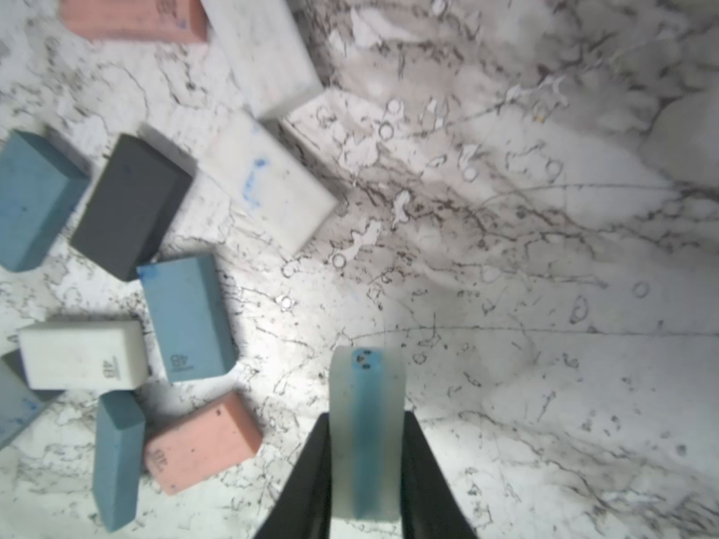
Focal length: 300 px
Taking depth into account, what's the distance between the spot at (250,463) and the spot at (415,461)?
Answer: 3.8 in
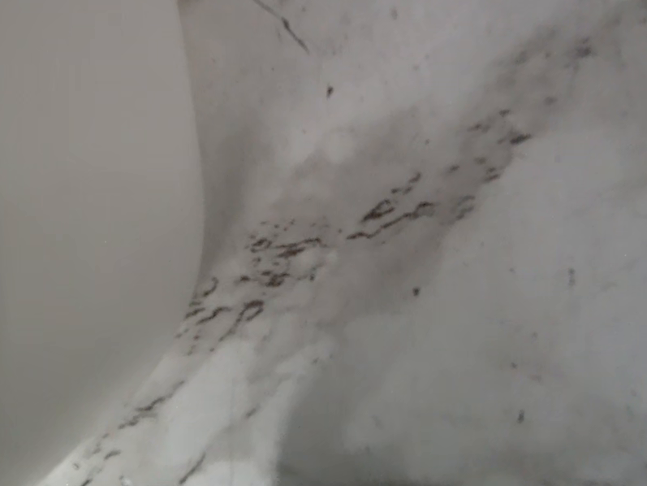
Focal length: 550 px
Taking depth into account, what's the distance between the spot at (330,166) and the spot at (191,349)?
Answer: 1.7 in
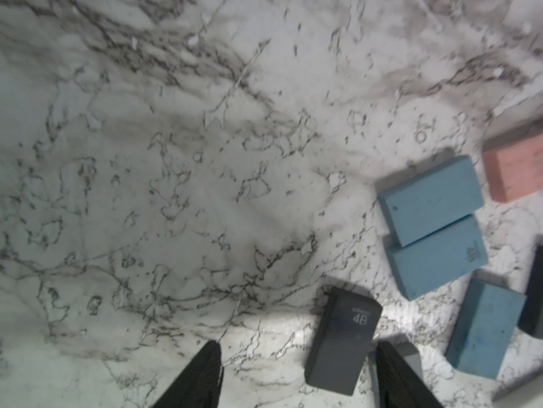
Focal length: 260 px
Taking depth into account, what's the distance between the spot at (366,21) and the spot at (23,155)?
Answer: 6.2 in
